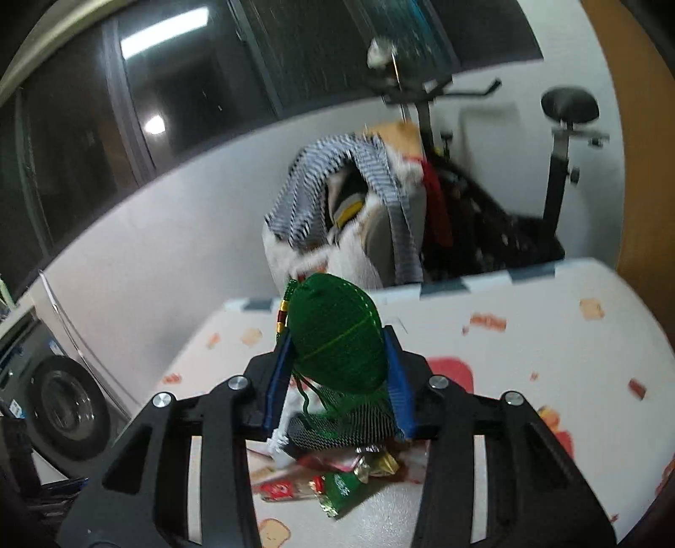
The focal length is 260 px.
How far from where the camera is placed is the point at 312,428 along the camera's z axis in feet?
0.732

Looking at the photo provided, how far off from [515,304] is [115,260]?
4.397 feet

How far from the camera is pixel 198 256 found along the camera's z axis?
1007 millimetres

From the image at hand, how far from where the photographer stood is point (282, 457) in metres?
0.216

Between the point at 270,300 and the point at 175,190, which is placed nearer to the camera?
the point at 270,300

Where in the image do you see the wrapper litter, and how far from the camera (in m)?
[338,485], 0.193 m

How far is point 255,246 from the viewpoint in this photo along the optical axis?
3.650 feet

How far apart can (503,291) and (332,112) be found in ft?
3.709

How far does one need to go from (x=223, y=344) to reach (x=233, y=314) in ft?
0.389

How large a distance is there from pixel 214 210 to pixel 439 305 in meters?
0.952

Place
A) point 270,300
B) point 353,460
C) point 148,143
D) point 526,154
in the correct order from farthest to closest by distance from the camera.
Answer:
point 148,143 > point 526,154 > point 270,300 > point 353,460

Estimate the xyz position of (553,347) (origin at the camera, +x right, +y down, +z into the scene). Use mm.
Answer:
(290, 105, 248)

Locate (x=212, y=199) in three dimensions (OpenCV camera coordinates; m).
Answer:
(-0.526, -0.299, 0.976)

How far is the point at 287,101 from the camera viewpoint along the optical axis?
3.866ft

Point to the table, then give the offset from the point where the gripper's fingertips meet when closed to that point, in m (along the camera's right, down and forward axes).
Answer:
[549, 337], offset (0.294, 0.058, 0.135)

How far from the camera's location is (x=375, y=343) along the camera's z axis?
0.363 ft

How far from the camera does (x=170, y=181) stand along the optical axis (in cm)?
86.6

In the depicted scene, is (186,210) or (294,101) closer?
(186,210)

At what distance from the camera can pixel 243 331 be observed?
0.558 metres
